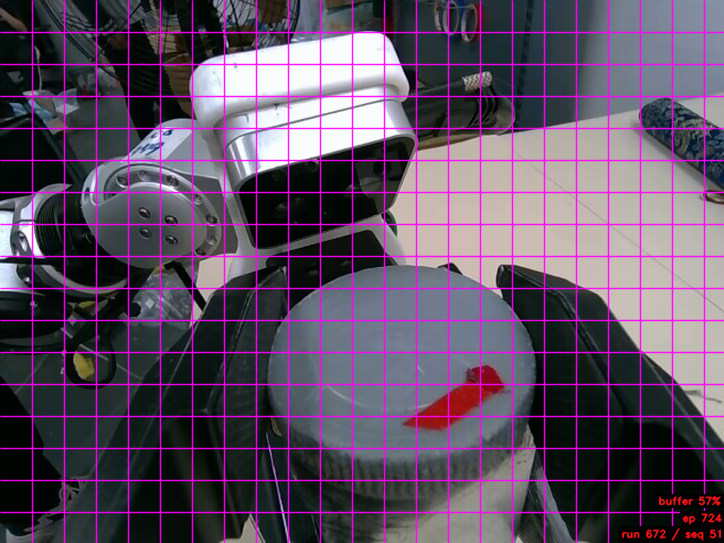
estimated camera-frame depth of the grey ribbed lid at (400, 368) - 7.3 centimeters
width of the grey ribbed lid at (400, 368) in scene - 4.3 centimeters
